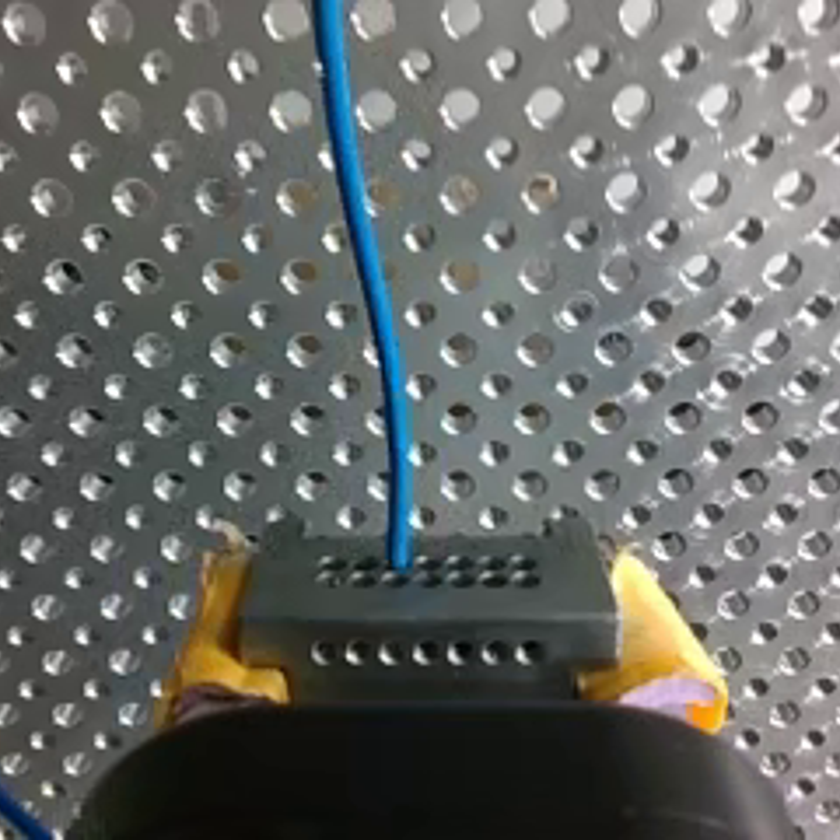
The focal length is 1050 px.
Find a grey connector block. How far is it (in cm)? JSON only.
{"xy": [481, 624], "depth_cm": 11.5}
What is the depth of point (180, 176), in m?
0.257
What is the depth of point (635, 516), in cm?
29.9
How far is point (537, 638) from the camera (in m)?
0.116
